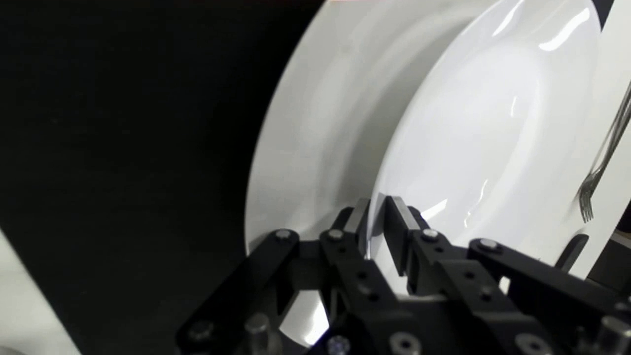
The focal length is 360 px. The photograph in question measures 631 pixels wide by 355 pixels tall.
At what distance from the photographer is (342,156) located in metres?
0.164

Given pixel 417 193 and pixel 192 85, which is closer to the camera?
pixel 192 85

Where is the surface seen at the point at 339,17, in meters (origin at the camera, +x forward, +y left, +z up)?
(0.132, -0.008, 0.059)

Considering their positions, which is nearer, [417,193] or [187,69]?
[187,69]

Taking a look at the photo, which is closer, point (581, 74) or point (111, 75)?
point (111, 75)

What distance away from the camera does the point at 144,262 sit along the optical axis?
5.83 inches

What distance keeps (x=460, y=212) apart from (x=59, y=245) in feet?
0.716

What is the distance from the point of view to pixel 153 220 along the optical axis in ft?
0.465

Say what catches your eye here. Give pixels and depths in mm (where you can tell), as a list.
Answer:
- smaller plate (483, 128)
- larger plate (310, 133): 148 mm

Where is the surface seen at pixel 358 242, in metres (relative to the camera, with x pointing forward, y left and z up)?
(0.125, -0.014, -0.022)

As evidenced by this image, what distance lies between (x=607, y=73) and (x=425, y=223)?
11.26 inches

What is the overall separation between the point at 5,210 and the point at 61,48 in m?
0.054

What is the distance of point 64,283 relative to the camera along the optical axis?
0.134 metres

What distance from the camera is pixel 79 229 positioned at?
5.03 inches

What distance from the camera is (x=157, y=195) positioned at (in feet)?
0.452

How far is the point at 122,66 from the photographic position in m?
0.112

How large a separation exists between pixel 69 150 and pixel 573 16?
23.3cm

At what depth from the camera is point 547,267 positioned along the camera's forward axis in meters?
0.114
